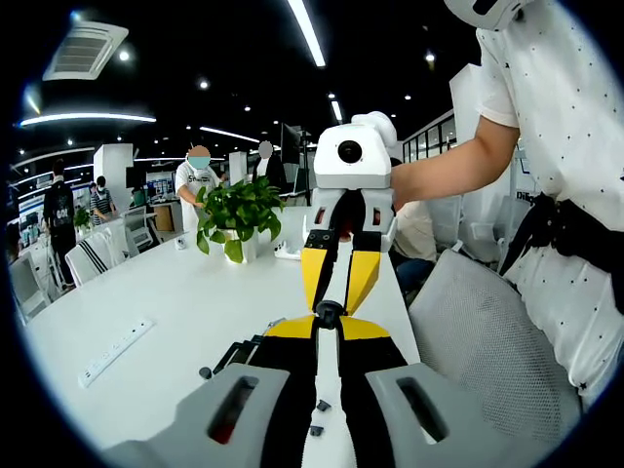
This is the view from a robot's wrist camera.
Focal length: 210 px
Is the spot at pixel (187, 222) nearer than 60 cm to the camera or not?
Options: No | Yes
No
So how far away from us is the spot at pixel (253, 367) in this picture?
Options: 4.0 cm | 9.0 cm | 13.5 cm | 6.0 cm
6.0 cm
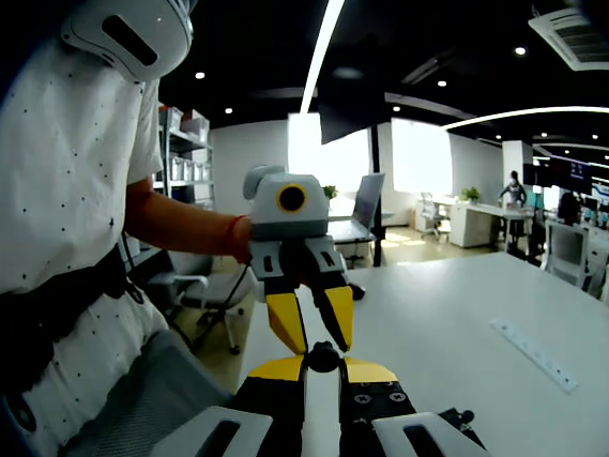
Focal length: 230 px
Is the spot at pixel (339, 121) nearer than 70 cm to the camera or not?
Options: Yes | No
No
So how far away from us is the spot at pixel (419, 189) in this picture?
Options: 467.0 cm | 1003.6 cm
467.0 cm
